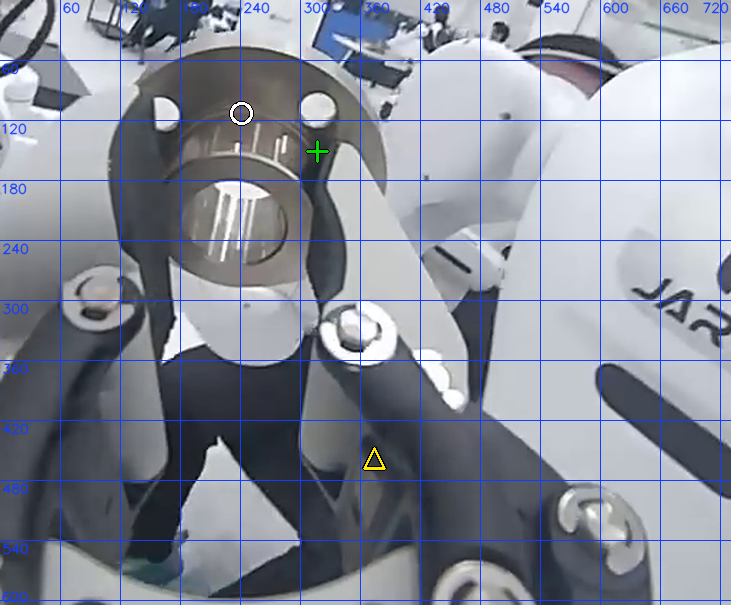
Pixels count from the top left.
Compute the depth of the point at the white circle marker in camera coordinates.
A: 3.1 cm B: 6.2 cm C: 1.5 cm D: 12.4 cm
D

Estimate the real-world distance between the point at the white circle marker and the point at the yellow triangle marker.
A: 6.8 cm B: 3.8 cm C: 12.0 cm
A

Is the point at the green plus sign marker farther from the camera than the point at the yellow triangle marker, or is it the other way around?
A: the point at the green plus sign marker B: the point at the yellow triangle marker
A

